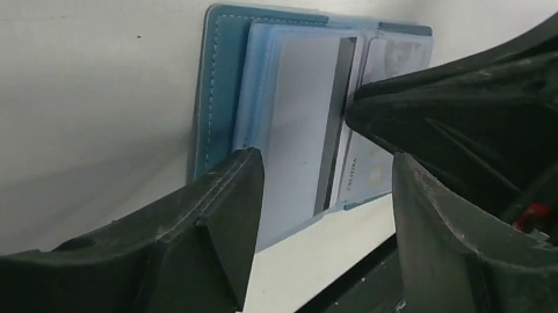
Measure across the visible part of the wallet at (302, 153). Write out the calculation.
Physical size ≈ 10.4 cm
Endpoints: (293, 230), (321, 13)
Size in the image = sqrt((321 - 293)^2 + (230 - 13)^2) = 219 px
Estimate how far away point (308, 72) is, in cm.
18.7
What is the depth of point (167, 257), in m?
0.070
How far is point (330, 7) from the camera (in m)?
0.197
